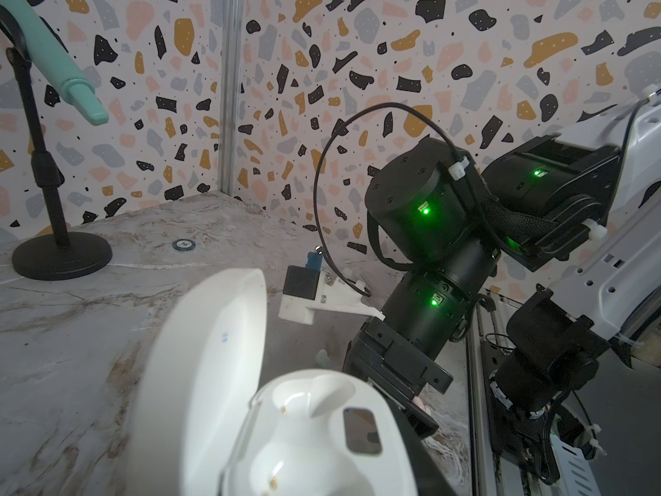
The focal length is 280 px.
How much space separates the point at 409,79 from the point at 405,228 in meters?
0.55

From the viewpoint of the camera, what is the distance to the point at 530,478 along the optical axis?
30.7 cm

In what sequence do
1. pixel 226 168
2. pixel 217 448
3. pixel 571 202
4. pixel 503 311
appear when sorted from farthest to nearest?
pixel 226 168, pixel 503 311, pixel 571 202, pixel 217 448

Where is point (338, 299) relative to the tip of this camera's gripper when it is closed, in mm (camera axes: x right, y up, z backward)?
(12, 12, -152)

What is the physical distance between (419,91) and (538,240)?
518 mm

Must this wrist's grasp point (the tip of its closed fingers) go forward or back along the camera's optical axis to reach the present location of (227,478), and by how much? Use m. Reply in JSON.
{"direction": "back", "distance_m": 0.032}

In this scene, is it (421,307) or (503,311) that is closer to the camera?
(421,307)

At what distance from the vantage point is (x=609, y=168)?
8.11 inches

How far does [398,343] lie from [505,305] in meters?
0.57

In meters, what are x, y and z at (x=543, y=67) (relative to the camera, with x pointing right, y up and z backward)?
(0.389, 0.307, -0.541)

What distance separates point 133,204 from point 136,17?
33.2 centimetres

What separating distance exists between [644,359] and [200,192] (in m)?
1.09

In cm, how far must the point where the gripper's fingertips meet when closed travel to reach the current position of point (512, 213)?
19.8

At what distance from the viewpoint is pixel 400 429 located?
74mm

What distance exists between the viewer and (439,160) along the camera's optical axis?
0.623 feet

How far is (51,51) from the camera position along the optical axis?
0.28 metres

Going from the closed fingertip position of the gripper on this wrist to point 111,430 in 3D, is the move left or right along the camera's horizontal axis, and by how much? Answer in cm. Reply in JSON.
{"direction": "left", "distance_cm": 20.0}

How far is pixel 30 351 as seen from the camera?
11.17 inches

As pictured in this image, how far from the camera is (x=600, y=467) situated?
13.44 inches

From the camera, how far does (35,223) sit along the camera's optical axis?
463mm

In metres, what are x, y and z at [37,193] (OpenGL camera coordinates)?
(-0.498, 0.087, -0.453)

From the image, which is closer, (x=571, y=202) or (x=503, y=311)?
(x=571, y=202)

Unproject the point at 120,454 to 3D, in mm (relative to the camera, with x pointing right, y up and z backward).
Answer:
(-187, -171, -229)

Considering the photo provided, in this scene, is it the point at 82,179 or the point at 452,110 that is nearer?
the point at 82,179

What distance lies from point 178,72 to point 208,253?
1.301ft

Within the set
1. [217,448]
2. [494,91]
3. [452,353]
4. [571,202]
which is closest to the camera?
[217,448]

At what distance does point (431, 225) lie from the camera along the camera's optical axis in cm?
19.3
